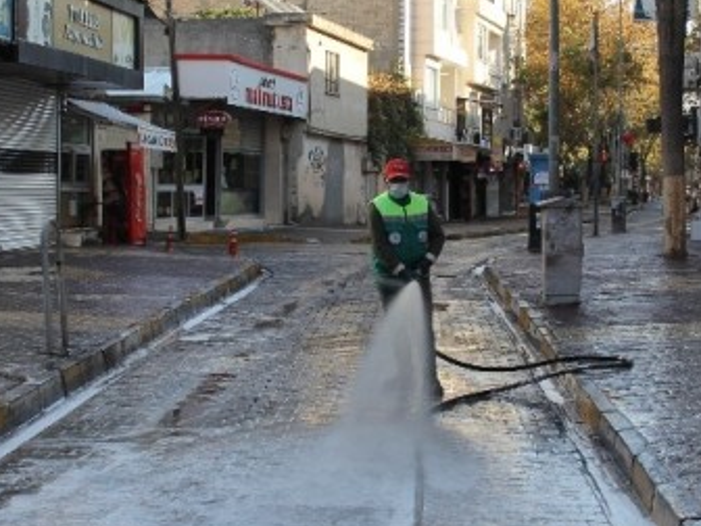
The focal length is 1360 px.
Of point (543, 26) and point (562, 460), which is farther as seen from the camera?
point (543, 26)

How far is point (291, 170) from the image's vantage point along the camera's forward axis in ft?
135

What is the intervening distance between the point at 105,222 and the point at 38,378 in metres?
19.0

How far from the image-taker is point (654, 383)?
9.45 m

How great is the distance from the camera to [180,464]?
7.42 m

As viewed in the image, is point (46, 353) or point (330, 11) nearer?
point (46, 353)

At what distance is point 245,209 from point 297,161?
272 cm

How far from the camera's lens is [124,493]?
22.1 feet

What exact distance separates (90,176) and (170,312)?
1535 cm

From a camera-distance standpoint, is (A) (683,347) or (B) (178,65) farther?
(B) (178,65)

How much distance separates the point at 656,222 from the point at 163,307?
129ft

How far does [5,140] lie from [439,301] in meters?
9.76

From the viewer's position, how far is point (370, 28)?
52.0 metres

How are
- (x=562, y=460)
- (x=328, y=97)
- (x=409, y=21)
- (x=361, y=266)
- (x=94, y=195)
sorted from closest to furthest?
(x=562, y=460) < (x=361, y=266) < (x=94, y=195) < (x=328, y=97) < (x=409, y=21)

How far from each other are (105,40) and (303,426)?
17.8 m

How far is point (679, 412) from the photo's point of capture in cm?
830

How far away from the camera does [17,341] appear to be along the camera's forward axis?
37.8 ft

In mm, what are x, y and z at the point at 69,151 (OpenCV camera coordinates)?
(-5759, -2294, 28232)

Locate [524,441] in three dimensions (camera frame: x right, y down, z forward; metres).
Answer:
(1.06, 1.09, 8.23)

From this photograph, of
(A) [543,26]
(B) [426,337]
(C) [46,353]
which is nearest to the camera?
(B) [426,337]

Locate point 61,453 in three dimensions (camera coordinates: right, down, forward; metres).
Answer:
(-1.64, 1.09, 7.81)

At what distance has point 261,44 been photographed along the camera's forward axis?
41437 mm

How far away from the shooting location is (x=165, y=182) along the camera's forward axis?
35.6 m
